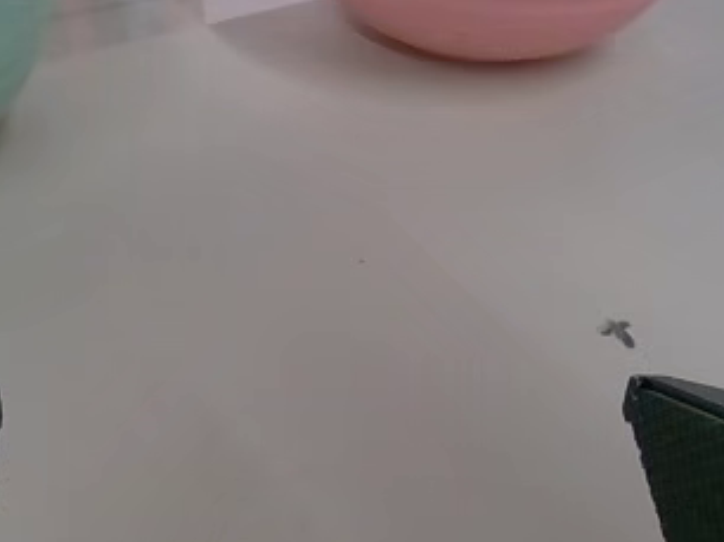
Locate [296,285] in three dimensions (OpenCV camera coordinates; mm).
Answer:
(-15, 4, 221)

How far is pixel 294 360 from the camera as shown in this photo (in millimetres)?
199

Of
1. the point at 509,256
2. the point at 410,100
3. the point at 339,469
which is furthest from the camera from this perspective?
the point at 410,100

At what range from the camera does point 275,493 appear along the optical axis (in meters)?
0.169

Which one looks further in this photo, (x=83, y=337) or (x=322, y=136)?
(x=322, y=136)

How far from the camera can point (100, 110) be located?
0.920 feet

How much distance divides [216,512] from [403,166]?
0.131 m

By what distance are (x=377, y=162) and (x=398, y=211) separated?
25 millimetres

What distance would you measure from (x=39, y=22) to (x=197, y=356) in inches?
4.17

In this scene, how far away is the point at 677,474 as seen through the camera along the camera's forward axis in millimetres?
97

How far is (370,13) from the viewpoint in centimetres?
31.6

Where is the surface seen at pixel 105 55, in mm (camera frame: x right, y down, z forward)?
(-86, -72, 312)

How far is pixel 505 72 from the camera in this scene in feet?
1.038

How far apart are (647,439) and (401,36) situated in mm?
238

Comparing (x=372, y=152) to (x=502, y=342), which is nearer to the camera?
(x=502, y=342)

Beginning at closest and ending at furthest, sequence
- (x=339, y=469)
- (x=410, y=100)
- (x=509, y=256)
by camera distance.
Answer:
(x=339, y=469)
(x=509, y=256)
(x=410, y=100)

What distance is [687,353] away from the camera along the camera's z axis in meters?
0.212

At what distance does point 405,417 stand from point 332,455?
0.019m

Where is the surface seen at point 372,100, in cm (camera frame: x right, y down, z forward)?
(0.3, -5.2, 29.7)

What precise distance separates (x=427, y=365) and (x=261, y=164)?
0.292ft

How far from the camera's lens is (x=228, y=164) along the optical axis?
0.262 meters

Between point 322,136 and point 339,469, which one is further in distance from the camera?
point 322,136

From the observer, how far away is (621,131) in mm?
289
